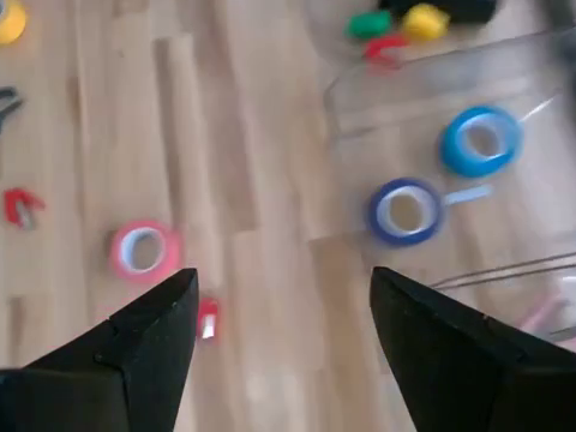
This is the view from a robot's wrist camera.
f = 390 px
* **remaining gripper advance to the pink roll @ (142,250):** 261 mm
* **the pink roll @ (142,250) left or right of hand:** left
